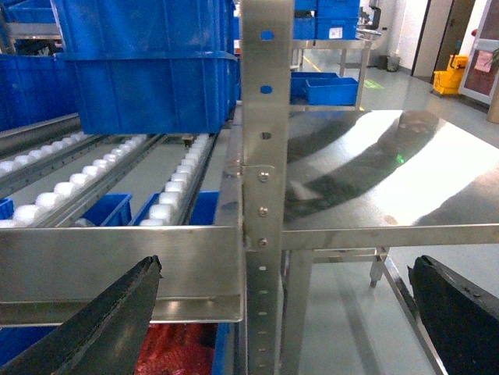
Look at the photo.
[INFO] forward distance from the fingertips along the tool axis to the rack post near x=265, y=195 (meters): 0.231
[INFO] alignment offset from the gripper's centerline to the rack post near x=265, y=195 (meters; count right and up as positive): [-0.001, -0.110]
